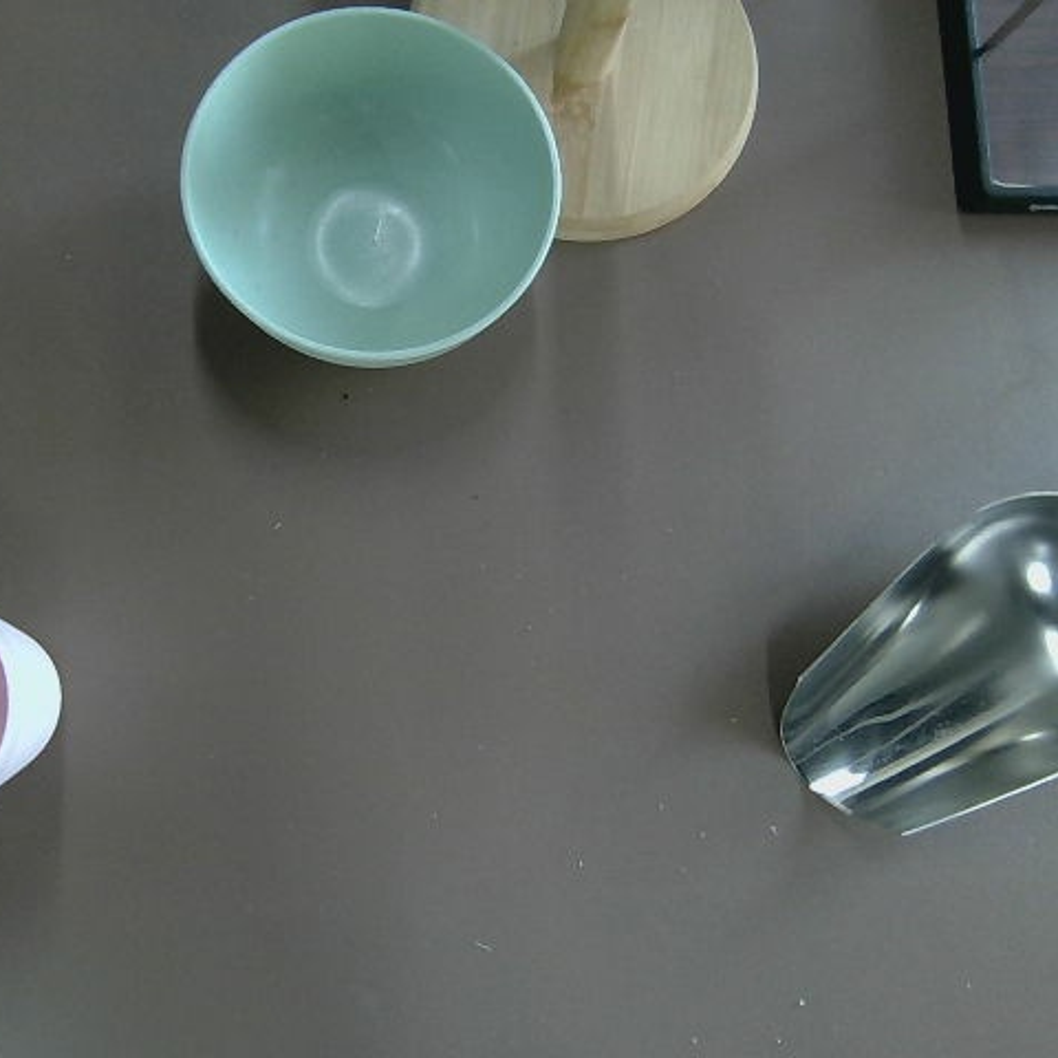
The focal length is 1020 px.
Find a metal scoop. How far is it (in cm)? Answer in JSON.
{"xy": [977, 684], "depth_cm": 37.4}
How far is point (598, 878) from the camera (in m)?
0.383
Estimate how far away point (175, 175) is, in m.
0.415
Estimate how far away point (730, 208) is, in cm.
42.7
